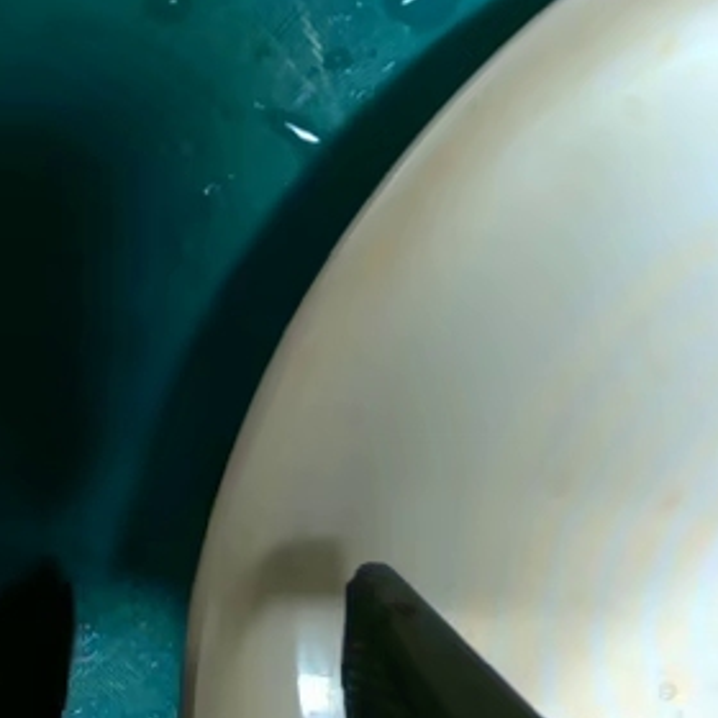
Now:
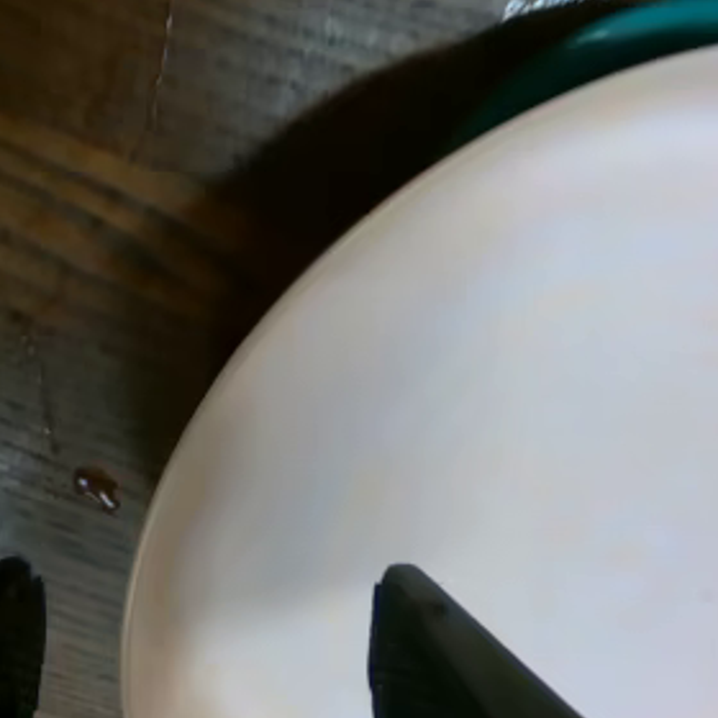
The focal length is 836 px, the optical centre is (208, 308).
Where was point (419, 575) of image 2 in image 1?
on the gripper
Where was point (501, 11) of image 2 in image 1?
out of view
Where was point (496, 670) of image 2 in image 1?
on the gripper
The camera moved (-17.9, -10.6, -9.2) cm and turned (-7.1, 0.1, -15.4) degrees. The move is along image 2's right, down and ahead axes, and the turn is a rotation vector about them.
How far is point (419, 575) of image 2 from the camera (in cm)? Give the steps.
Match in image 1: it moves with the camera, so can't triangulate
Estimated depth ≈ 8.9 cm
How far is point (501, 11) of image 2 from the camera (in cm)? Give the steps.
Match in image 1: out of view, so can't triangulate
Estimated depth ≈ 14.1 cm
